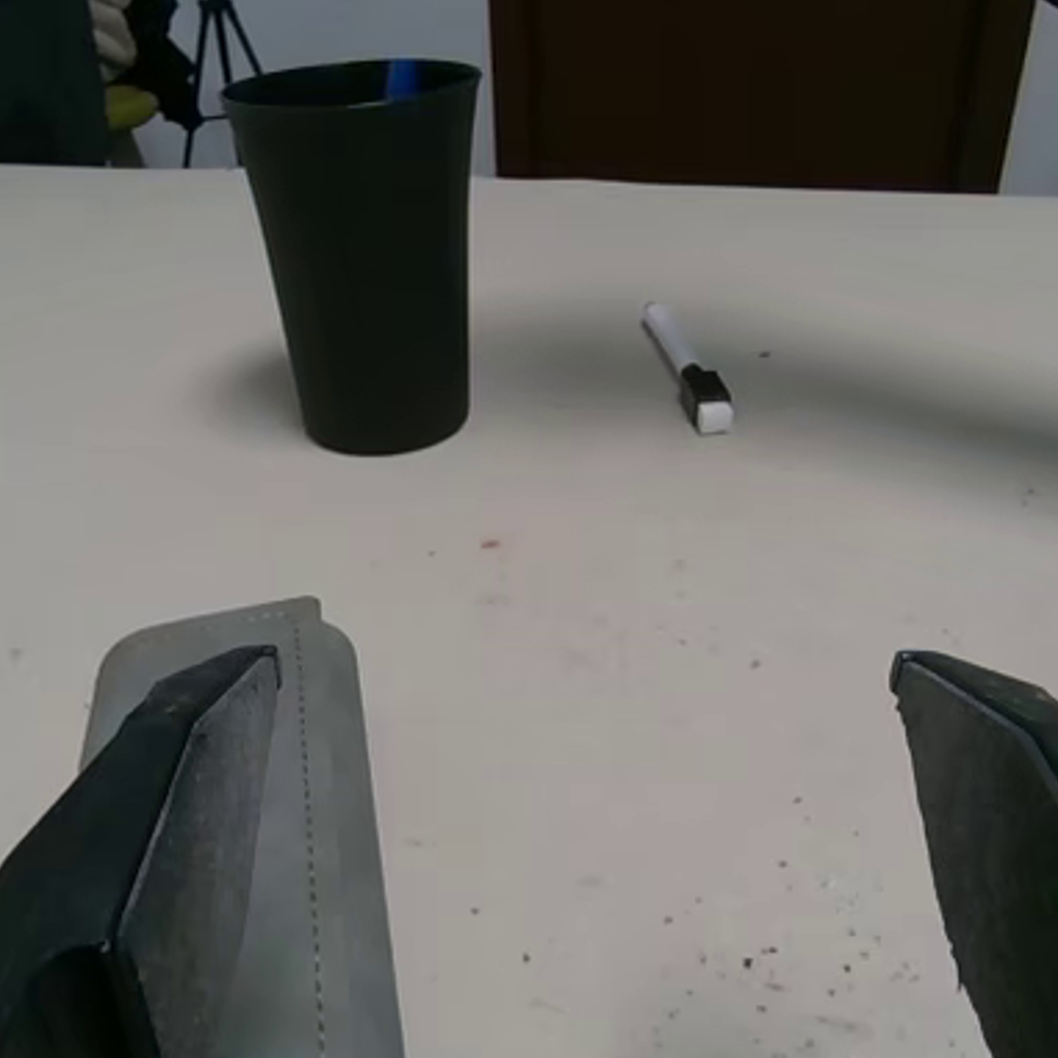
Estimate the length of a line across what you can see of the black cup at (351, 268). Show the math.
True size: about 13.3 cm
Edges: (351, 65), (351, 452)
Size in pixels = 452 - 65 = 387 px
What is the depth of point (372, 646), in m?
0.28
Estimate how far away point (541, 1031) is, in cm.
18.5
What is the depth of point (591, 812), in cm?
22.7
